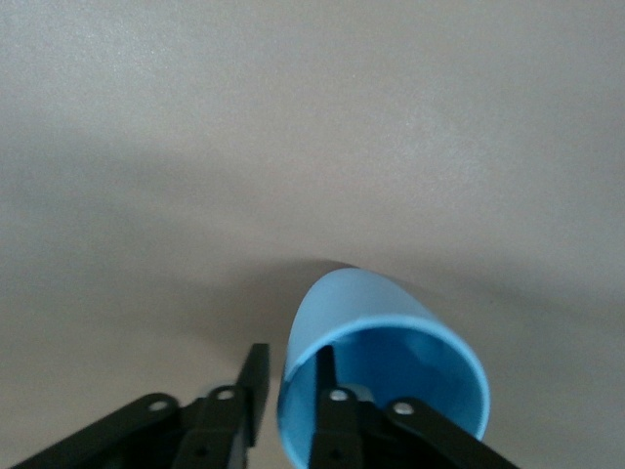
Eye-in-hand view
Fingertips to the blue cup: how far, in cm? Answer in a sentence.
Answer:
The gap from the gripper tips to the blue cup is around 7.8 cm.
